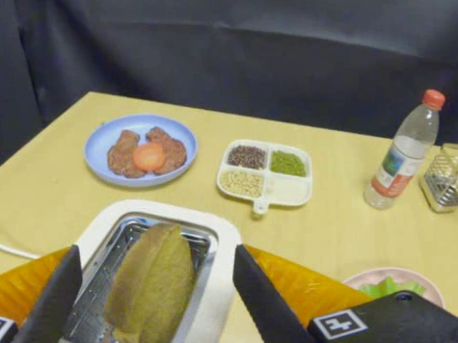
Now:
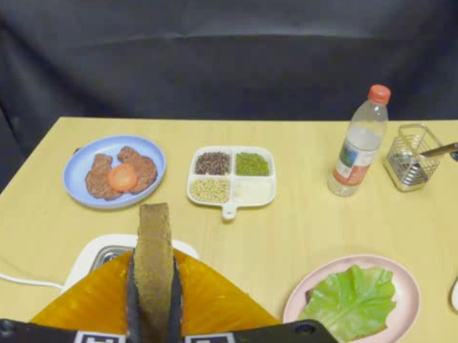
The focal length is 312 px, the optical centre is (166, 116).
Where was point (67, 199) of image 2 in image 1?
[83, 171]
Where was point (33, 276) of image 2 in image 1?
[24, 246]
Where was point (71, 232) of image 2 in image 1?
[82, 206]
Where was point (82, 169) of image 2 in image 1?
[106, 142]
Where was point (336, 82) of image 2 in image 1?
[379, 97]
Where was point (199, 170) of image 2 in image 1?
[232, 161]
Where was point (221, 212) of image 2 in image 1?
[251, 207]
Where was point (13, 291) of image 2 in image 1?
out of view
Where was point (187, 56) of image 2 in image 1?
[234, 48]
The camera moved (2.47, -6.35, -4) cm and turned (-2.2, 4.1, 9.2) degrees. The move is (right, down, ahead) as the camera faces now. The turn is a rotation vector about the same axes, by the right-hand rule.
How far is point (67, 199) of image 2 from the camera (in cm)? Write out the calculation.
In image 1: (83, 171)
Lens distortion: too large to triangulate
Estimated depth ≈ 54.7 cm
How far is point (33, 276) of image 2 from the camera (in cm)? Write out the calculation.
In image 1: (24, 246)
Lens distortion: too large to triangulate
Estimated depth ≈ 38.9 cm
